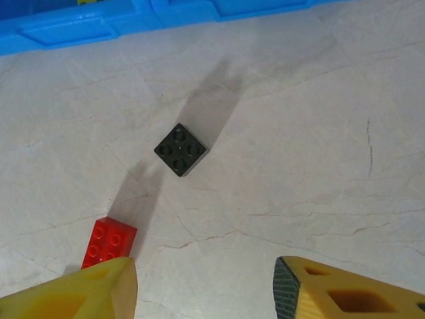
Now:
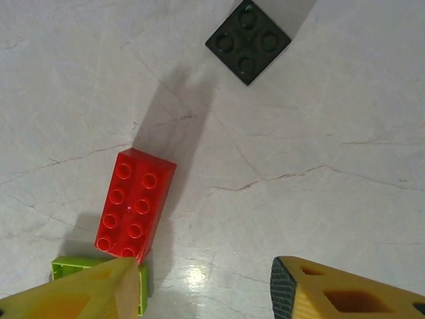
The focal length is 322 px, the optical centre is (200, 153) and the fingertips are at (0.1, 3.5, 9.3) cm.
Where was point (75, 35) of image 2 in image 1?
[74, 140]
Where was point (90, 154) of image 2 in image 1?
[77, 220]
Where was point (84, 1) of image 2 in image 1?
[81, 118]
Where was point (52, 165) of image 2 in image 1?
[50, 228]
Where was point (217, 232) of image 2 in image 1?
[165, 280]
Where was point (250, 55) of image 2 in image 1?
[180, 158]
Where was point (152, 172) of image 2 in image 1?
[117, 233]
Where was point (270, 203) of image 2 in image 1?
[202, 257]
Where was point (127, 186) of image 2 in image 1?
[100, 244]
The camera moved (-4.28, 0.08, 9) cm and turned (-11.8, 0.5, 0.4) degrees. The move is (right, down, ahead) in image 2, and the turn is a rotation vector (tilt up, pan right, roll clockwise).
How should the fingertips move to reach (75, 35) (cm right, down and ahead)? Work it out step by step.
In image 1: (74, 140)
Lens distortion: small
Without the rotation = (74, 140) rotated by (11.8, -0.5, -0.4) degrees = (67, 73)
Shift in y = 73 - 35 = 38 px
Pixels from centre = 73 - 153 = -80 px
Depth = (focal length * move down - pixels from centre * move ahead) / shift = (322 * 0.08 - (-80) * 9) / 38 = (25.76 - (-720)) / 38 = 745.76 / 38 = 19.6 cm
Right of the camera = (x - centre x) * depth / focal length = (75 - 200) * 19.6 / 322 = -7.6 cm
Down from the camera = (y - centre y) * depth / focal length = (35 - 153) * 19.6 / 322 = -7.2 cm
From the fingertips = (right, down, depth) - fingertips = (-7.6, -7.2, 19.6) - (0.1, 3.5, 9.3) = (-7.7, -10.7, 10.3) cm
Would the fingertips close on that exact spot? no
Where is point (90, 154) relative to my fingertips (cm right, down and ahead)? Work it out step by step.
In image 1: (77, 220)
Lens distortion: small
Without the rotation = (77, 220) rotated by (11.8, -0.5, -0.4) degrees = (77, 154)
Shift in x = 77 - 90 = -13 px
Pixels from centre = 77 - 200 = -123 px
Depth = (focal length * move right - pixels from centre * move ahead) / shift = (322 * (-4.28) - (-123) * 9) / (-13) = (-1378.16 - (-1107)) / (-13) = -271.16 / (-13) = 20.9 cm
Right of the camera = (x - centre x) * depth / focal length = (90 - 200) * 20.9 / 322 = -7.1 cm
Down from the camera = (y - centre y) * depth / focal length = (154 - 153) * 20.9 / 322 = 0.1 cm
From the fingertips = (right, down, depth) - fingertips = (-7.1, 0.1, 20.9) - (0.1, 3.5, 9.3) = (-7.2, -3.4, 11.6) cm
Would the fingertips close on that exact spot? no
